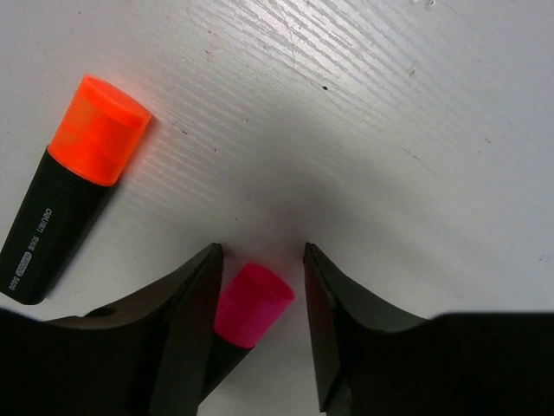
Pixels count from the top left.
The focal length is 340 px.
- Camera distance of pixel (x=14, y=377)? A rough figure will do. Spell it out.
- Thirty-four millimetres
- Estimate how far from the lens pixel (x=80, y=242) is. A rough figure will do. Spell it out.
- One hundred fifty millimetres
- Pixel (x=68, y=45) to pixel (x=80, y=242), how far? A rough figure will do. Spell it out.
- Eighty millimetres
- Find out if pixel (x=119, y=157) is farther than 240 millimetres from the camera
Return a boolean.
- False
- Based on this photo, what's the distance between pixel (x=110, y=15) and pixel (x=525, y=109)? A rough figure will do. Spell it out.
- One hundred fifty-eight millimetres
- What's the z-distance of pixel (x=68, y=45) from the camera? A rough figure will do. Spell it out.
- One hundred twenty-five millimetres
